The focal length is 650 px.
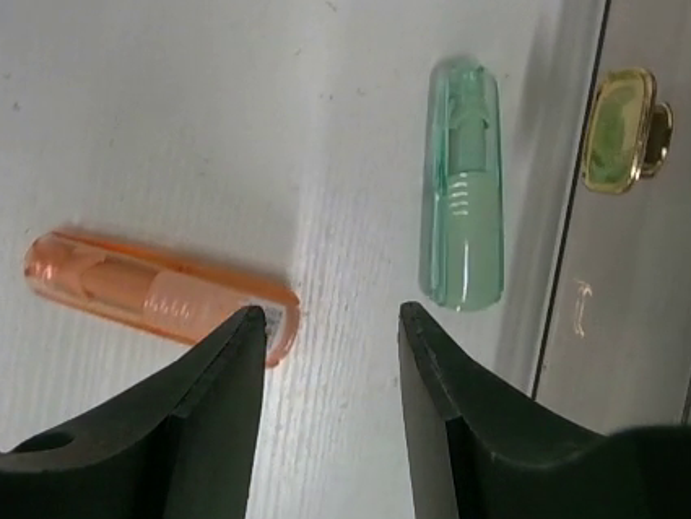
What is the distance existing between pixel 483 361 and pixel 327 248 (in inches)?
2.97

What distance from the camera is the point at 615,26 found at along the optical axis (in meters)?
0.23

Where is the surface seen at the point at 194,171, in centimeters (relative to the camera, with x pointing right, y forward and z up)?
(-4.8, 20.5, 2.8)

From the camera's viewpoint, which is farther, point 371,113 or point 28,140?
point 371,113

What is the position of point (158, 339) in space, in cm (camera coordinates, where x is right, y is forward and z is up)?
(-6.1, 21.1, -2.6)

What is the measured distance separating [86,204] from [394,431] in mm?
133

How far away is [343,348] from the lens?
0.23 meters

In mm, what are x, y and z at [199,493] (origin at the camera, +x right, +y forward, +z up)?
(-20, 88, -31)

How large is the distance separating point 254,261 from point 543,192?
109 millimetres

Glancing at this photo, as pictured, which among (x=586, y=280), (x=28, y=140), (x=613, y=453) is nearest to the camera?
(x=613, y=453)

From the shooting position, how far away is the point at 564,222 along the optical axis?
24.1cm

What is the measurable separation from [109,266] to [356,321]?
8.4 centimetres

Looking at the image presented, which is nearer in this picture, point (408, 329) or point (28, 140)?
point (408, 329)

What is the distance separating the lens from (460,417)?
8.3 centimetres

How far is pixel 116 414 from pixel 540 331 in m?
0.19

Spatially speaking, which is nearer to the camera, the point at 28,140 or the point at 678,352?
the point at 28,140

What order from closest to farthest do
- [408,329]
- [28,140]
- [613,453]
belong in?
[613,453]
[408,329]
[28,140]

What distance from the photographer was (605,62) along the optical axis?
0.767 feet

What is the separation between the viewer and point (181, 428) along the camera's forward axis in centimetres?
8.0

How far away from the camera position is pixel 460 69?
0.22 m

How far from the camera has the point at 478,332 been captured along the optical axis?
0.24 m

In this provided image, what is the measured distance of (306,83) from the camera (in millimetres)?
209

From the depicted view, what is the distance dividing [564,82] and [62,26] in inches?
6.69
